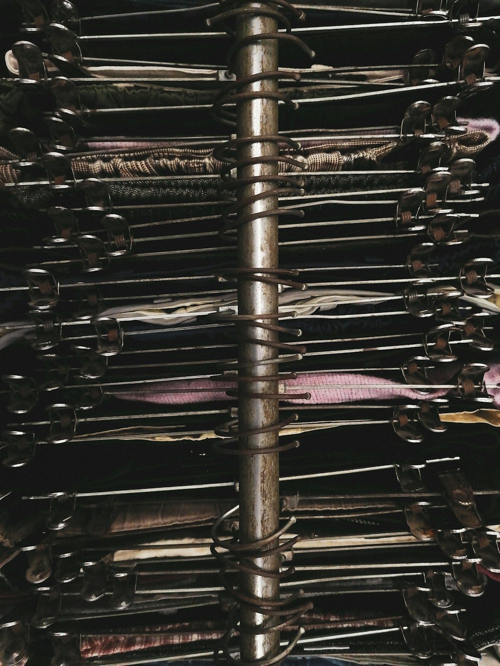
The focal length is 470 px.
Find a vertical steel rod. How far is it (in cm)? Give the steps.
Position in the image: (259, 301)
Opposite edges: (259, 2), (259, 655)
Apparent size = 655 − 2 = 653 px
Physical size ≈ 41.6 cm
Depth = focal length × physical size ÷ apparent size = 470 × 41.6 ÷ 653 = 29.9 cm
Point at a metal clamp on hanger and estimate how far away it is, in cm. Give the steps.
Position in the image: (461, 498)
Opposite edges: (448, 471), (475, 529)
Apparent size = √((475 − 448)² + (529 − 471)²) = 64 px
Physical size ≈ 5.1 cm
Depth = focal length × physical size ÷ apparent size = 470 × 5.1 ÷ 64 = 37.5 cm
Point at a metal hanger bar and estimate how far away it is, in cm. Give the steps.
Position in the image: (232, 483)
Opposite edges: (9, 493), (459, 459)
Apparent size = √((459 − 9)² + (493 − 459)²) = 451 px
Physical size ≈ 37.0 cm
Depth = focal length × physical size ÷ apparent size = 470 × 37.0 ÷ 451 = 38.6 cm
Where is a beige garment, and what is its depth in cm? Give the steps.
Position in the image: (203, 546)
Opposite edges: (115, 551), (414, 538)
Apparent size = √((414 − 115)² + (551 − 538)²) = 299 px
Physical size ≈ 25.3 cm
Depth = focal length × physical size ÷ apparent size = 470 × 25.3 ÷ 299 = 39.8 cm
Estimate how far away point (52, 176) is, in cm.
34.3
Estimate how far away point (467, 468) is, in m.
0.40
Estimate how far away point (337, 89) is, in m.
0.36
